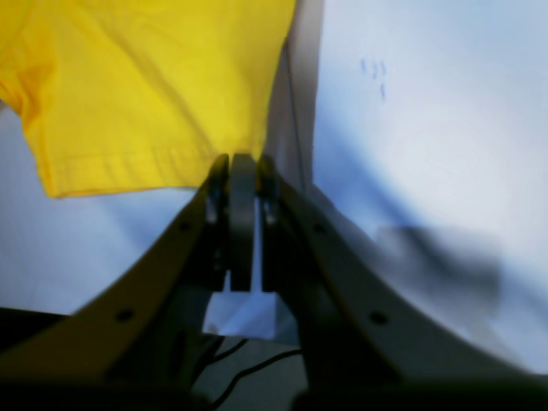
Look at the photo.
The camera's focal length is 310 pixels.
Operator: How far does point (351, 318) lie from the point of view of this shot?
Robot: I'd estimate 5.8 cm.
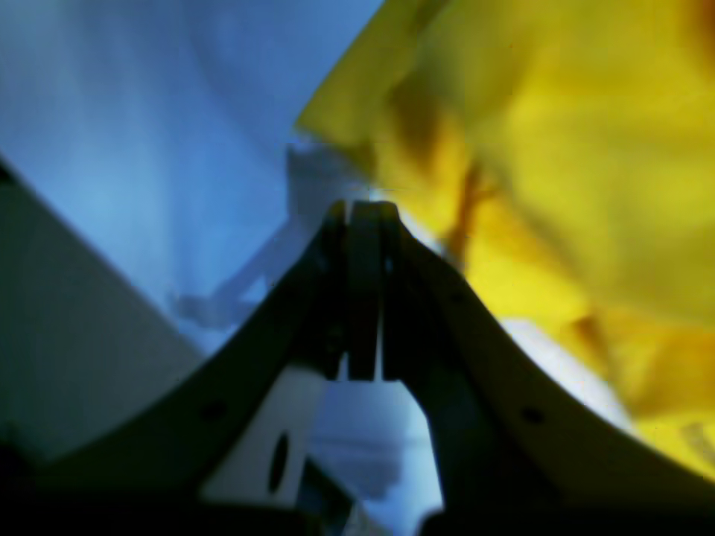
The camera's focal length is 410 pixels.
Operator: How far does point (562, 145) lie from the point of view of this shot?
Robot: I'd estimate 14.6 cm.
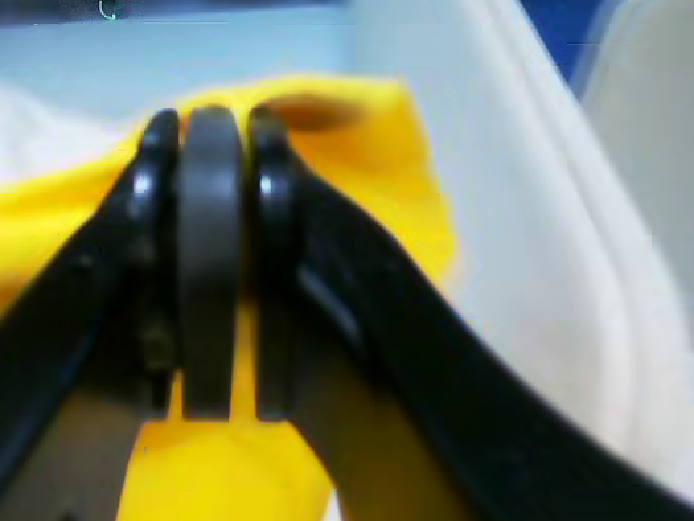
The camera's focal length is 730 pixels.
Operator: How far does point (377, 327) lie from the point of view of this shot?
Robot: I'd estimate 7.5 cm.
